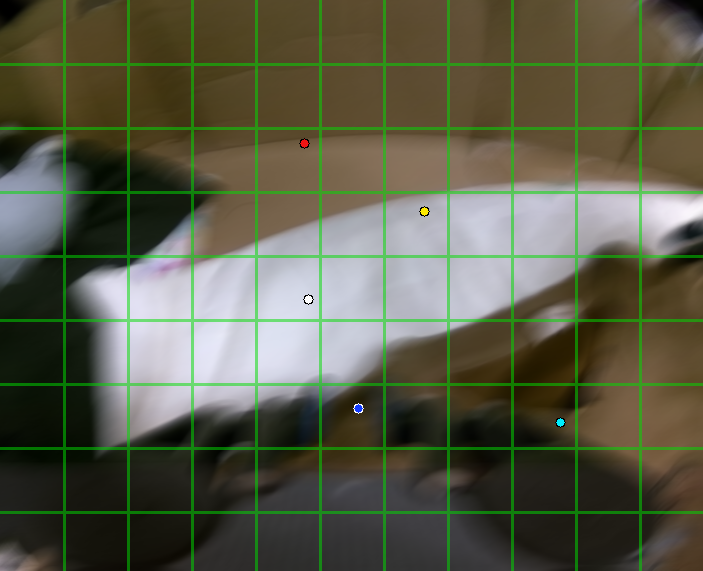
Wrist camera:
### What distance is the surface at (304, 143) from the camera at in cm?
30.0

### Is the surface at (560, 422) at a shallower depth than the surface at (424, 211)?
yep

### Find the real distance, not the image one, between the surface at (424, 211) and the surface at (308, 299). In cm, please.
10.5

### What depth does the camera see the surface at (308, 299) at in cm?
19.4

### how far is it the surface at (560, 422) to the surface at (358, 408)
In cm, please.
10.0

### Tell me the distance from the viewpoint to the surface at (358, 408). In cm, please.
15.6

